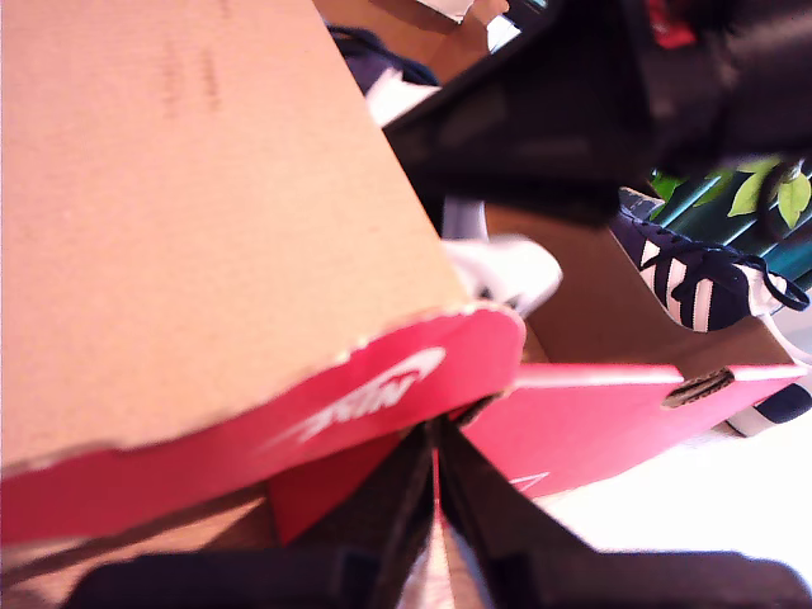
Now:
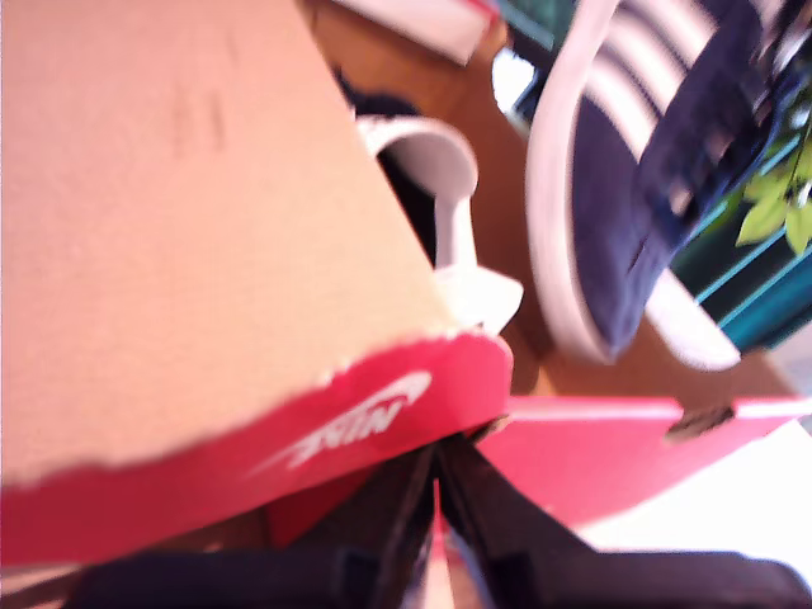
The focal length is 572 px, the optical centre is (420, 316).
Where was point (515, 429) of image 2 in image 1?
[520, 396]
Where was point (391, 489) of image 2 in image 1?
on the gripper
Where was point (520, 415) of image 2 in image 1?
[525, 382]
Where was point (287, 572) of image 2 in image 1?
on the gripper
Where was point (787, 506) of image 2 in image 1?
[773, 474]
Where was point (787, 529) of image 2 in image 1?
[772, 496]
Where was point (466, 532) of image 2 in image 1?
on the gripper
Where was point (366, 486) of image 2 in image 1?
on the gripper
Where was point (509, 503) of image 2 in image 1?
on the gripper
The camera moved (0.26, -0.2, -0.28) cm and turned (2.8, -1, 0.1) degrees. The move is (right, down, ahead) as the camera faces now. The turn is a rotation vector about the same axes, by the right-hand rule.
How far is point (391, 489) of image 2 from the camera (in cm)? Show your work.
In image 1: it moves with the camera, so can't triangulate
Depth ≈ 9.7 cm
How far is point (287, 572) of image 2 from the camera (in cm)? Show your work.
In image 1: it moves with the camera, so can't triangulate
Depth ≈ 5.6 cm
